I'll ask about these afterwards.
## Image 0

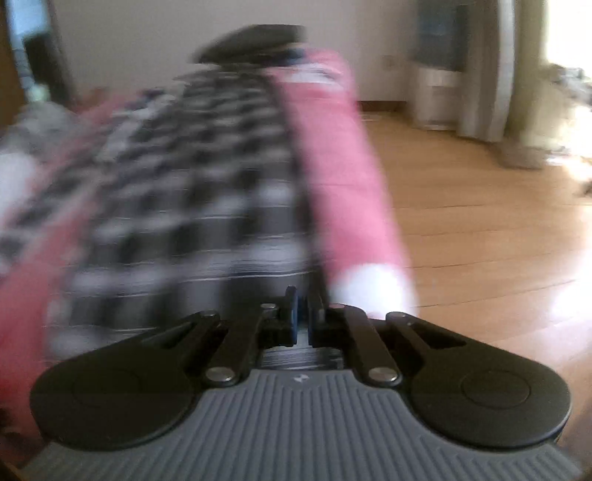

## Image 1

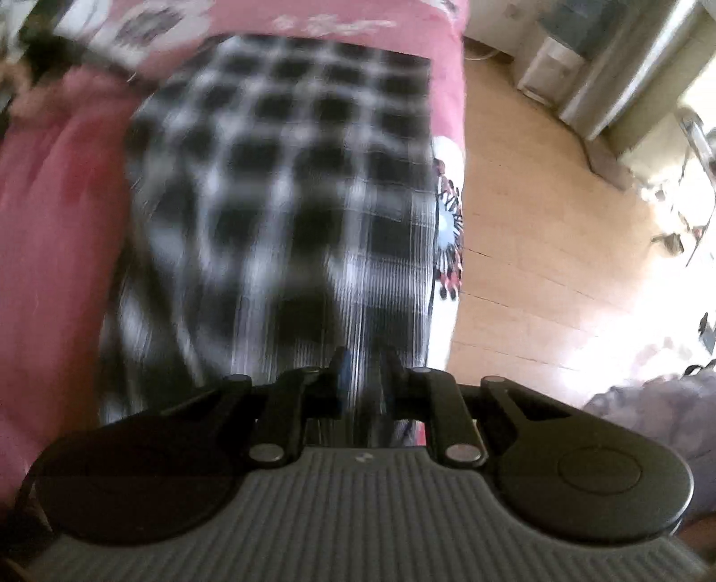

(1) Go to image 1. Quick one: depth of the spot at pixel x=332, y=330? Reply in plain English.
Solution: Measured from the camera, the spot at pixel x=332, y=330 is 19.8 cm away.
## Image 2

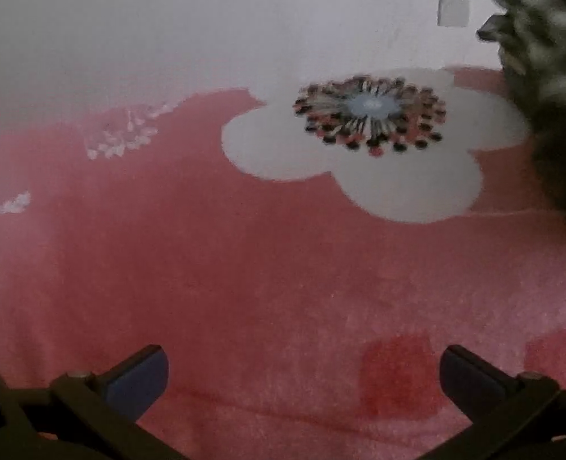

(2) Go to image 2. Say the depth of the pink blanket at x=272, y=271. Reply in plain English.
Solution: Along the camera's viewing axis, the pink blanket at x=272, y=271 is 25.8 cm out.
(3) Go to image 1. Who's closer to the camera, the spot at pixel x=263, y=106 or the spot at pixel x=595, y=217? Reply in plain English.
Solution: In the depth comparison of the spot at pixel x=263, y=106 and the spot at pixel x=595, y=217, the closer one is the spot at pixel x=263, y=106.
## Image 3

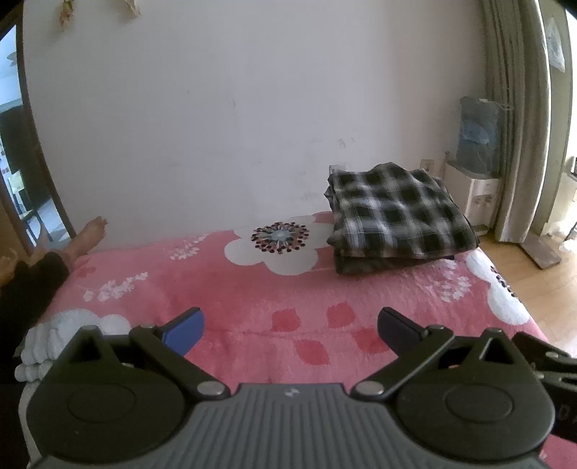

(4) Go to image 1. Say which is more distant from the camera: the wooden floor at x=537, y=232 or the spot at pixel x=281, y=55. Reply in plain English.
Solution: Comparing how far the wooden floor at x=537, y=232 and the spot at pixel x=281, y=55 are from the camera, the farther is the wooden floor at x=537, y=232.
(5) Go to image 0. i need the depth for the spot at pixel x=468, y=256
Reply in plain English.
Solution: Measured from the camera, the spot at pixel x=468, y=256 is 78.8 cm away.
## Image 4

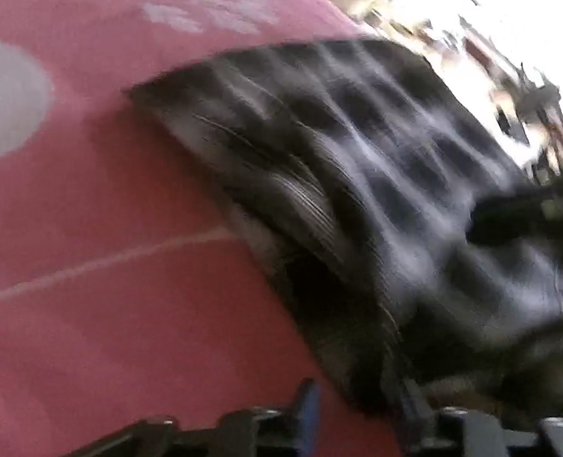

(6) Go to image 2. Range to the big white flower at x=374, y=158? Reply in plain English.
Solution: The range from the camera to the big white flower at x=374, y=158 is 31.6 cm.
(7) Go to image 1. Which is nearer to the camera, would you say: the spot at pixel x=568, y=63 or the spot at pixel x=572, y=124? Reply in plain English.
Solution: When the spot at pixel x=568, y=63 and the spot at pixel x=572, y=124 are compared by distance to the camera, the closer is the spot at pixel x=568, y=63.
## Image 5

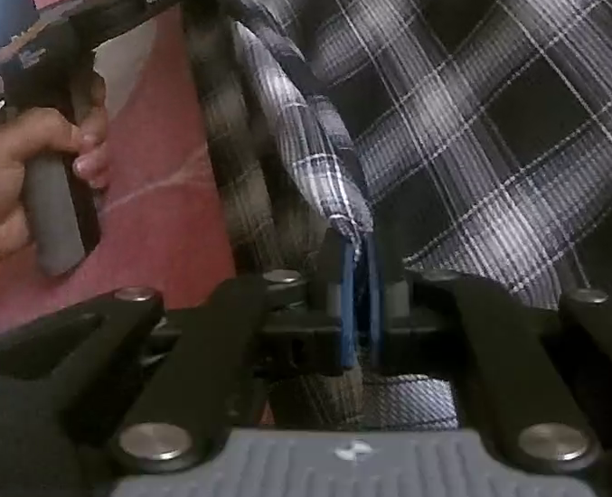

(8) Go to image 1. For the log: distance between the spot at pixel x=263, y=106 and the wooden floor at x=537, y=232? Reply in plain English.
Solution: Measured point to point, the spot at pixel x=263, y=106 and the wooden floor at x=537, y=232 are 99.3 cm apart.
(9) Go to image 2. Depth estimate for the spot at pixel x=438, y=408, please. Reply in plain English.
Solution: Along the camera's viewing axis, the spot at pixel x=438, y=408 is 18.4 cm out.
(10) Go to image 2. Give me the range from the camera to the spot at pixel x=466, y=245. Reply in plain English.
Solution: Seen from the camera, the spot at pixel x=466, y=245 lies at a depth of 24.8 cm.
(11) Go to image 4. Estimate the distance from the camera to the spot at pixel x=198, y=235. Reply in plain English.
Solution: From the lens, the spot at pixel x=198, y=235 is about 19.9 cm away.
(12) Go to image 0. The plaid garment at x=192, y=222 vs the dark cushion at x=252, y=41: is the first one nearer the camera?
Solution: yep
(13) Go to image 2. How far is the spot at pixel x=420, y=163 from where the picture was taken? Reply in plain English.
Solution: The camera depth at the spot at pixel x=420, y=163 is 30.3 cm.
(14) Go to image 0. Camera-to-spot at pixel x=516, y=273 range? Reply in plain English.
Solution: In camera coordinates, the spot at pixel x=516, y=273 has a depth of 70.6 cm.
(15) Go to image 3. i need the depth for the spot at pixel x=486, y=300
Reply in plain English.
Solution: The spot at pixel x=486, y=300 appears at a camera distance of 36.4 cm.
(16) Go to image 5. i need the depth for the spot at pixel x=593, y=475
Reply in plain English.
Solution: The camera depth at the spot at pixel x=593, y=475 is 5.7 cm.
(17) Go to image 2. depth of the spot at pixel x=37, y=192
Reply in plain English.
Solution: Along the camera's viewing axis, the spot at pixel x=37, y=192 is 35.1 cm out.
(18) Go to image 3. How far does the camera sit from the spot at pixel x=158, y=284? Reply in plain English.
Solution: Along the camera's viewing axis, the spot at pixel x=158, y=284 is 52.6 cm out.
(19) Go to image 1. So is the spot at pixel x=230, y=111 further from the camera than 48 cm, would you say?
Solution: nope
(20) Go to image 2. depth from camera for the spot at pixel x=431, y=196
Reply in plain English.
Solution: The spot at pixel x=431, y=196 appears at a camera distance of 28.1 cm.
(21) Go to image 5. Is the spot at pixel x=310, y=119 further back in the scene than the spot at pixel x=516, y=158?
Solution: yep
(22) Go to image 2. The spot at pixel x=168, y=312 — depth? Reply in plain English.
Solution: The spot at pixel x=168, y=312 lies at roughly 24.6 cm from the camera.
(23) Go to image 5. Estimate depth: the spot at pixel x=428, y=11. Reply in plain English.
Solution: The camera depth at the spot at pixel x=428, y=11 is 25.0 cm.
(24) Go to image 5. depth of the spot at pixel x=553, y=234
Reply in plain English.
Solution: The estimated depth of the spot at pixel x=553, y=234 from the camera is 18.9 cm.
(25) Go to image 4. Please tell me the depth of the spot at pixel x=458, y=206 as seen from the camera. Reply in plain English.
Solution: From where the picture was taken, the spot at pixel x=458, y=206 is about 27.8 cm away.
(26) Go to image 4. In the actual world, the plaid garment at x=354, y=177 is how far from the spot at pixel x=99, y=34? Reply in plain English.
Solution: The segment joining the plaid garment at x=354, y=177 and the spot at pixel x=99, y=34 has a length of 18.0 cm.
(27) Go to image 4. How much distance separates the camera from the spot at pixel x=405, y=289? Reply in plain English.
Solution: Relative to the camera, the spot at pixel x=405, y=289 sits at a depth of 19.4 cm.
